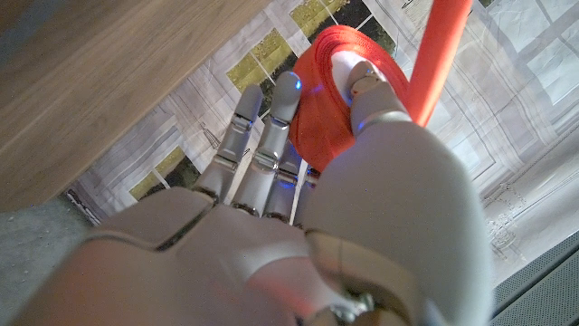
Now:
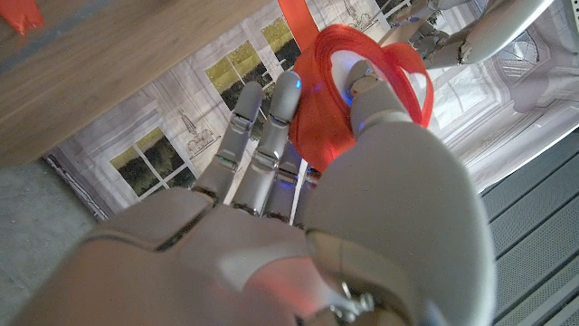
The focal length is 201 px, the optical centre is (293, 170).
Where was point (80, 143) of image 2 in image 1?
[98, 174]
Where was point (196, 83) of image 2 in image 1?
[218, 89]
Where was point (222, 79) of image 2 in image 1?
[246, 80]
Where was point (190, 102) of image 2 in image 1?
[212, 113]
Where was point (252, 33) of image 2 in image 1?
[279, 18]
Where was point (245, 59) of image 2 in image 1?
[273, 51]
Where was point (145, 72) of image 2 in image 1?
[158, 83]
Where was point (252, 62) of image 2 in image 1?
[282, 54]
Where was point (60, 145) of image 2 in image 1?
[79, 178]
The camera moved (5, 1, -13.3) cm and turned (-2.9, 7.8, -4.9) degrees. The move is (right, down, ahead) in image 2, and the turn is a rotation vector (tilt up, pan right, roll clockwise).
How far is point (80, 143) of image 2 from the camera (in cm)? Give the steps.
Same point in image 1: (98, 174)
Lens distortion: small
Corrected for the turn = (98, 174) rotated by (2.9, -7.8, 4.9) degrees = (37, 143)
Disparity in x = 37 - 80 = -43 px
Pixels from centre = 37 - 293 = -256 px
Depth = (focal length * move right - pixels from centre * move ahead) / disparity = (201 * 5 - (-256) * (-13.3)) / (-43) = (1005 - 3404.8) / (-43) = -2399.8 / (-43) = 55.8 cm
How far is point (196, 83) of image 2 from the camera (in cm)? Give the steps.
Same point in image 1: (218, 89)
Lens distortion: small, but non-square pixels can throw off triangulation
Estimated depth ≈ 57.5 cm
